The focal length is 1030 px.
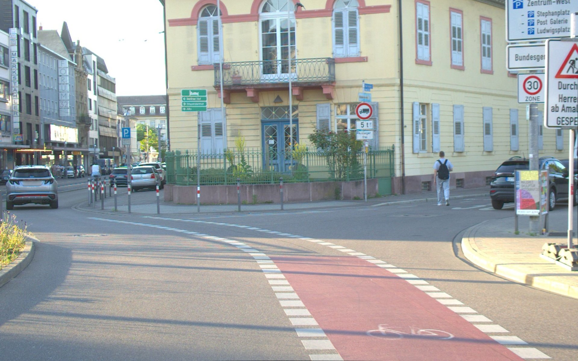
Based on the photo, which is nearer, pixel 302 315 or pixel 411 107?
pixel 302 315

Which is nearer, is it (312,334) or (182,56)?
(312,334)

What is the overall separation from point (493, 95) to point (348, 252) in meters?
30.3

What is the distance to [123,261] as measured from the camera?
16909 millimetres

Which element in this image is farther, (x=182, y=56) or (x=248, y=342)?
(x=182, y=56)

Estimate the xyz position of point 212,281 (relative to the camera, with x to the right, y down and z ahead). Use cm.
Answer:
(-103, 143, 1421)

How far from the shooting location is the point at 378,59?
132 feet

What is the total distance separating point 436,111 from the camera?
42.7 meters

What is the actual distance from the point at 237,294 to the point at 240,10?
30.0 m

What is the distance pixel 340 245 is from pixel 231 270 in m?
4.89

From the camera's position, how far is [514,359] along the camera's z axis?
869 centimetres

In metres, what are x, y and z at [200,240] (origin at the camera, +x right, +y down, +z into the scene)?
(-1.82, 1.33, 21.72)

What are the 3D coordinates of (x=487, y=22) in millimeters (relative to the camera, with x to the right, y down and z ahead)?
(9150, -7000, 47040)

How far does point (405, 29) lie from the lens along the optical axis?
3998 cm

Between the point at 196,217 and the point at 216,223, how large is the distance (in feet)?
9.41

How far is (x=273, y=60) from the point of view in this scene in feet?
137

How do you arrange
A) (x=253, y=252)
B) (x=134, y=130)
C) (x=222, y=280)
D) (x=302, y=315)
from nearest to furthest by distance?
(x=302, y=315) → (x=222, y=280) → (x=253, y=252) → (x=134, y=130)

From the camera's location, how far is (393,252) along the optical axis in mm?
18984

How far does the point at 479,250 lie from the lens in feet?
60.4

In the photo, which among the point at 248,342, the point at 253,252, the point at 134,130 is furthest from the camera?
the point at 134,130

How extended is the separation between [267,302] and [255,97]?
1175 inches

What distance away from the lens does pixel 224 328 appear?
10.2m

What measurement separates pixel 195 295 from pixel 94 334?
3.01 m
